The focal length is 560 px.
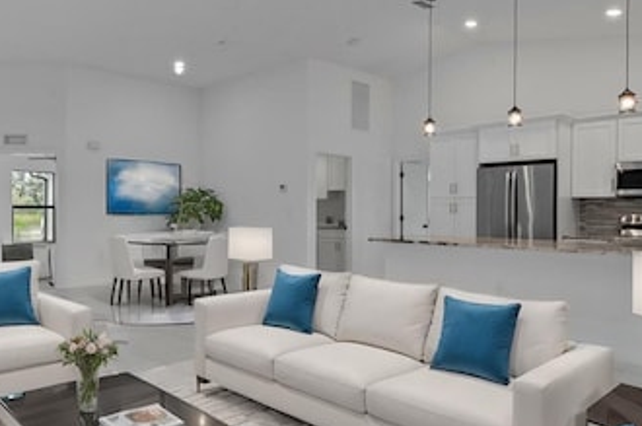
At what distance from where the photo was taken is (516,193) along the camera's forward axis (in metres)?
7.12

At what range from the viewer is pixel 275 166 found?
8061 millimetres

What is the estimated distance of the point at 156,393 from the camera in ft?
8.71

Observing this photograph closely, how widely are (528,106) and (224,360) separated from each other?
5643 mm

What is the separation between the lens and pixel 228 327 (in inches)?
150

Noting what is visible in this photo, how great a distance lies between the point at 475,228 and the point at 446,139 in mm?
1294

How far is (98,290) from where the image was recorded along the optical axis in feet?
24.7

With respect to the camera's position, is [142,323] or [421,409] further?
[142,323]

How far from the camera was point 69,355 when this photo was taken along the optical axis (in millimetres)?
2310

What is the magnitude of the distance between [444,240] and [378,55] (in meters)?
3.57

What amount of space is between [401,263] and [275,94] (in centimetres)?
358

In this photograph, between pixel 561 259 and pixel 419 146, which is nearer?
pixel 561 259

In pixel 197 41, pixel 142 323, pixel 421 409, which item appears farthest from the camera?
pixel 197 41

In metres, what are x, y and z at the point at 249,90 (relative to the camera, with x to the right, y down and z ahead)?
(-1.14, -1.92, 8.47)

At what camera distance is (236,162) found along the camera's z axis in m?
8.74

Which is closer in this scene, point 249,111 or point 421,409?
point 421,409

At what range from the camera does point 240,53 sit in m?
7.45

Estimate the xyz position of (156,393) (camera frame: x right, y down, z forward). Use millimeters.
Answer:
(-802, 862, 2655)

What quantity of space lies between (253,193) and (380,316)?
5.26 meters

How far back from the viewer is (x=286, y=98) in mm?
7903

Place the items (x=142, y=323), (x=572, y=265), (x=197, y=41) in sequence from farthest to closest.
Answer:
(x=197, y=41), (x=142, y=323), (x=572, y=265)

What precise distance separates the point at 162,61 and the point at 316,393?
6.01 m

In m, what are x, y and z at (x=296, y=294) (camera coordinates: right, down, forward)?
(-0.18, 0.53, 3.75)
